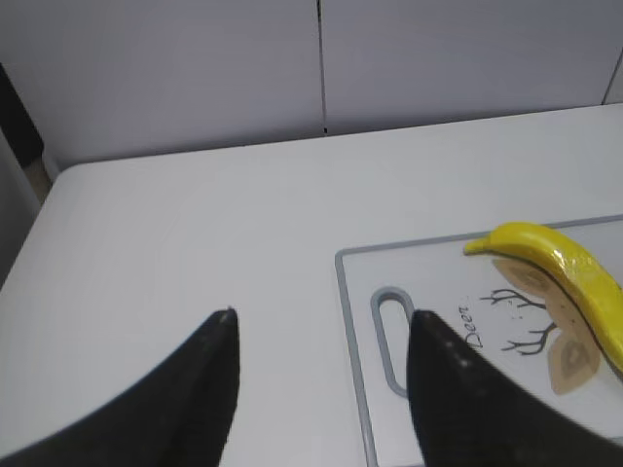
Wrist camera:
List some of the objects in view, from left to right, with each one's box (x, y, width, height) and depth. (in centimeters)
1. white cutting board: [336, 216, 287, 251], 43.9 cm
2. yellow banana: [464, 222, 159, 152], 41.6 cm

